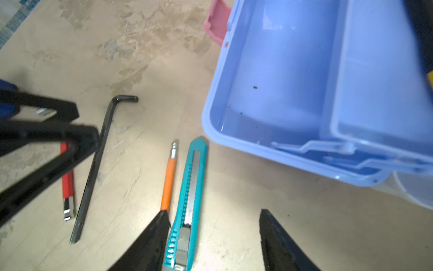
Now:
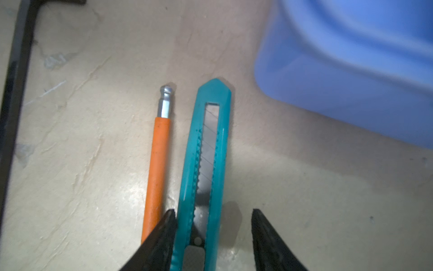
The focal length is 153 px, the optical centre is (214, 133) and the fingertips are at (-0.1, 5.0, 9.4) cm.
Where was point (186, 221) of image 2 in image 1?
[181, 214]
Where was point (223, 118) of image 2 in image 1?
[202, 158]
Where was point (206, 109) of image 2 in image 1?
[194, 153]
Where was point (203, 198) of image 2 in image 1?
[191, 201]
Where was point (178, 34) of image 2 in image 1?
[181, 115]
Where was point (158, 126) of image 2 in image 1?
[169, 163]
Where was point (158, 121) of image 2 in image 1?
[169, 160]
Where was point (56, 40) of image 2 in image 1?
[122, 120]
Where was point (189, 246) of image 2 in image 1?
[182, 227]
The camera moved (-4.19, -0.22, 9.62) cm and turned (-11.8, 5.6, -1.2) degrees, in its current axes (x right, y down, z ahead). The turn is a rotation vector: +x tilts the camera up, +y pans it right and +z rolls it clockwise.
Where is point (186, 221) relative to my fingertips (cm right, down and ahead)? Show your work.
Same point in image 1: (181, 214)
Lens distortion: small, but non-square pixels can throw off triangulation
Depth by eye ≈ 9.6 cm
Right of the camera ≈ -1.7 cm
Down from the camera ≈ 5.2 cm
Offset = (right, down, depth) - fingertips = (-1.7, 5.2, 9.6) - (-0.1, 5.0, 9.4) = (-1.6, 0.2, 0.2) cm
Between the fingers? yes
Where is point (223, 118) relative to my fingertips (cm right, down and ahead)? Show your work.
Same point in image 1: (202, 158)
Lens distortion: small
Corrected for the turn = (202, 158) rotated by (11.8, -5.6, 1.2) degrees = (187, 126)
Disparity in x = 187 - 223 = -36 px
Pixels from centre = 187 - 214 = -27 px
Depth = (focal length × move right - pixels from centre × move ahead) / disparity = (153 × (-4.19) - (-27) × 9.62) / (-36) = (-641.07 - (-259.74)) / (-36) = -381.33 / (-36) = 10.6 cm
Right of the camera = (x - centre x) × depth / focal length = (223 - 214) × 10.6 / 153 = 0.6 cm
Down from the camera = (y - centre y) × depth / focal length = (118 - 133) × 10.6 / 153 = -1.0 cm
Offset = (right, down, depth) - fingertips = (0.6, -1.0, 10.6) - (-0.1, 5.0, 9.4) = (0.7, -6.0, 1.2) cm
Between the fingers? no
